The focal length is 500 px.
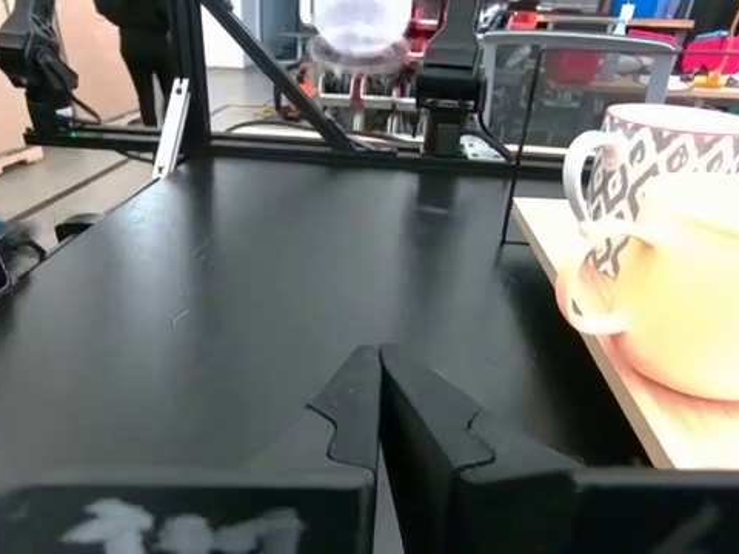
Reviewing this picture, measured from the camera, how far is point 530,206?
478 millimetres

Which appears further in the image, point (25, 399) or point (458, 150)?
point (458, 150)

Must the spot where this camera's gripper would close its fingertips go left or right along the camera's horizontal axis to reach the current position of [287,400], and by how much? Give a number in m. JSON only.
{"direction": "left", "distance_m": 0.052}

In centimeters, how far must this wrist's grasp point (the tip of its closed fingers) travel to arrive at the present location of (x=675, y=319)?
18.9

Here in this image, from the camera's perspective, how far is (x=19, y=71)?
0.673 meters

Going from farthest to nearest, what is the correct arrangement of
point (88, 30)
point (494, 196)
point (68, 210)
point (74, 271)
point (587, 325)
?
point (88, 30) > point (68, 210) > point (494, 196) > point (74, 271) > point (587, 325)

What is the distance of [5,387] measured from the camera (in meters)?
0.284

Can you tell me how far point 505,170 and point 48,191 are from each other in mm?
3084

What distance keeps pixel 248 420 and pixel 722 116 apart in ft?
1.151

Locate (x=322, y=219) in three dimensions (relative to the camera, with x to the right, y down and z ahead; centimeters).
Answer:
(-5.2, -6.3, 54.2)

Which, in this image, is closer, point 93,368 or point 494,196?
point 93,368

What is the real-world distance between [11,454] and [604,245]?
1.257 feet

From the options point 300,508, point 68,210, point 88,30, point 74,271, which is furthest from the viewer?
point 88,30

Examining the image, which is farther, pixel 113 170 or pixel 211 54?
pixel 113 170

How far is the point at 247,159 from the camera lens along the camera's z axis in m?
0.723

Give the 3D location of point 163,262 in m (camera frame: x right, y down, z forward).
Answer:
(-0.184, -0.013, 0.432)

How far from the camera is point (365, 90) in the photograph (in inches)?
86.11

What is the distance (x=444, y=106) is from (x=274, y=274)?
15.13 inches

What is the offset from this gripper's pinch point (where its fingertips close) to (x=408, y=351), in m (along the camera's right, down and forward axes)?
(0.026, 0.034, 0.249)

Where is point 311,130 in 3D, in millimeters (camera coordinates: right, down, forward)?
(-93, -233, 787)

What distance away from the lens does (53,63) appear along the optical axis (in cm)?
68.8

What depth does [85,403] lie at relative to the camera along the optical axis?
281mm

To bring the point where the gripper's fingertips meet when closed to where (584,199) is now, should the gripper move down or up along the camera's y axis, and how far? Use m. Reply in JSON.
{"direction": "up", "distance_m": 0.075}

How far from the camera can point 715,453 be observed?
0.744 ft

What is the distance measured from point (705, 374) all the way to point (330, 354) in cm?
21.0

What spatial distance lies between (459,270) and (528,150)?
15.34 inches

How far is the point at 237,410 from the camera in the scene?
0.292 metres
